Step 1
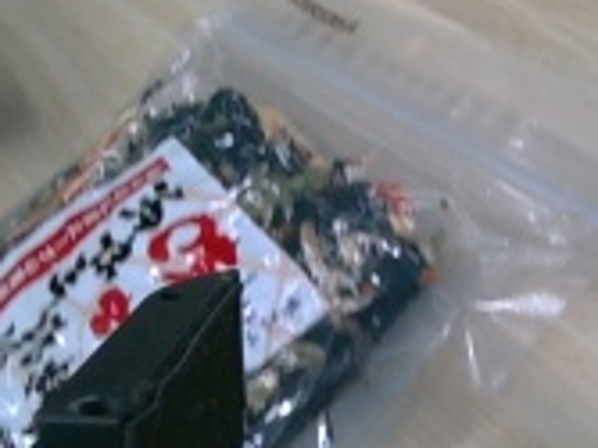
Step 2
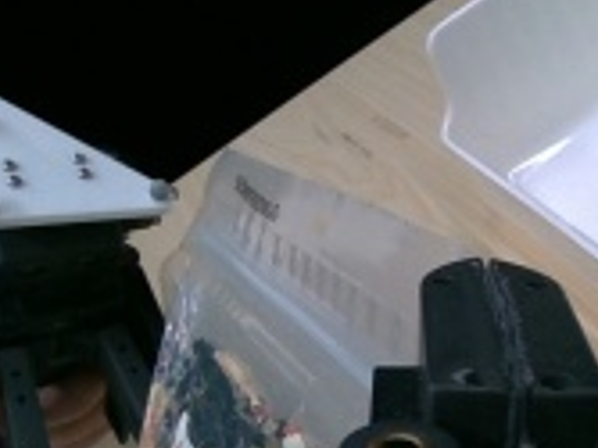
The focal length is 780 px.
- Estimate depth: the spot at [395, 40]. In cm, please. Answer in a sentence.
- The spot at [395, 40] appears at a camera distance of 62.0 cm.
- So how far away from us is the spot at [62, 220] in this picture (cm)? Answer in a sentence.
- By my estimate, the spot at [62, 220] is 26.0 cm from the camera.
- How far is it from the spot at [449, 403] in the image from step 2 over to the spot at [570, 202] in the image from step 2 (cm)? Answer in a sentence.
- A string stretched from the spot at [449, 403] in the image from step 2 to the spot at [570, 202] in the image from step 2 would measure 31.4 cm.
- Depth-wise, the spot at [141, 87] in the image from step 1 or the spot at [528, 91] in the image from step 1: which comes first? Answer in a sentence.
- In the depth comparison of the spot at [141, 87] in the image from step 1 and the spot at [528, 91] in the image from step 1, the closer one is the spot at [528, 91] in the image from step 1.
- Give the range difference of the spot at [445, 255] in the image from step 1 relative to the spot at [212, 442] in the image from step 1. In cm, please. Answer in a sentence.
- Compared with the spot at [212, 442] in the image from step 1, the spot at [445, 255] in the image from step 1 is farther from the lens by 10.8 cm.
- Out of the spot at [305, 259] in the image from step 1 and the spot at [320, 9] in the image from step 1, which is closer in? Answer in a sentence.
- Measured from the camera, the closer of the spot at [305, 259] in the image from step 1 and the spot at [320, 9] in the image from step 1 is the spot at [305, 259] in the image from step 1.
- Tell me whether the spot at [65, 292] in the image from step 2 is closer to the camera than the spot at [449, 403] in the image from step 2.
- No
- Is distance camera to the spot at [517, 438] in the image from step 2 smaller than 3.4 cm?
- No
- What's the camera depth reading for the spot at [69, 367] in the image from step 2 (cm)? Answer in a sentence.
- Looking through the camera, the spot at [69, 367] in the image from step 2 is about 30.6 cm away.
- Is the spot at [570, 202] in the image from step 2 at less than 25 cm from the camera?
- No
